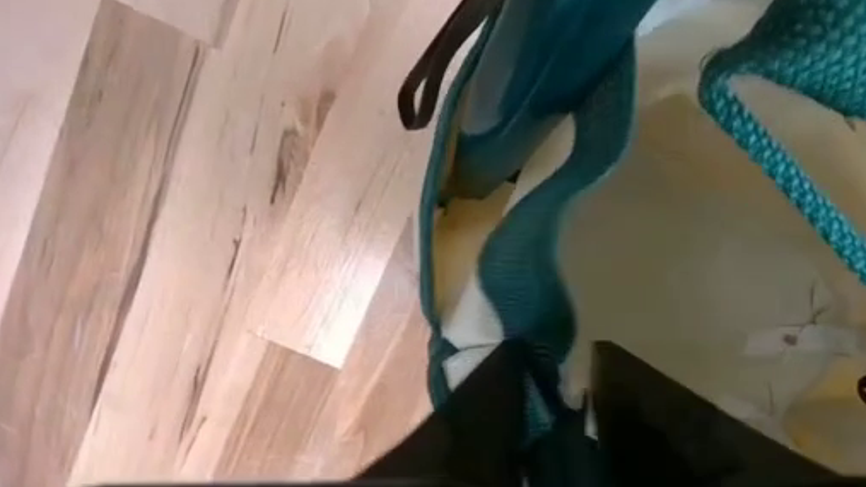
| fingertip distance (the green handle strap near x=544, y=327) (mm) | 14 |
